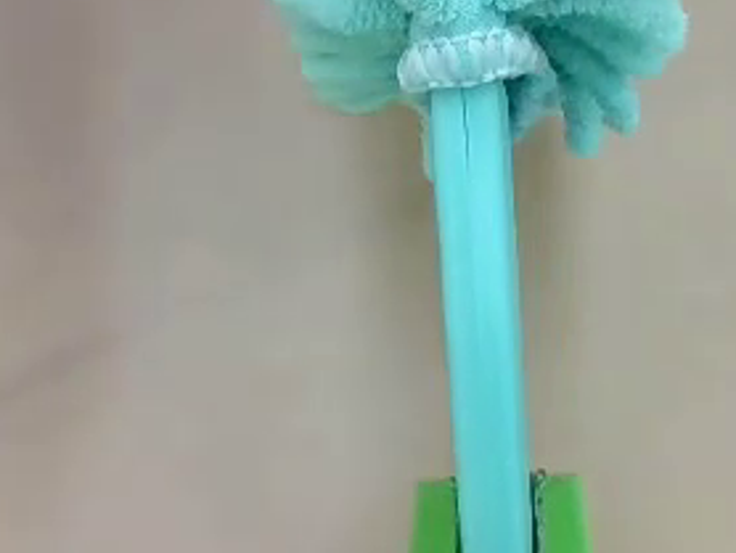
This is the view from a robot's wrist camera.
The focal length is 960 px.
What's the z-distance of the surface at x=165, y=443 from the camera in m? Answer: 0.350
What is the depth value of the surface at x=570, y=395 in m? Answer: 0.344
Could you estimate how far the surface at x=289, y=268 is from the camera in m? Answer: 0.357
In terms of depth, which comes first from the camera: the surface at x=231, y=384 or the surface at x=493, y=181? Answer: surface at x=493, y=181
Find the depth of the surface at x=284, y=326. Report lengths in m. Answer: 0.354
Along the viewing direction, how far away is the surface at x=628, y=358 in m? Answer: 0.344
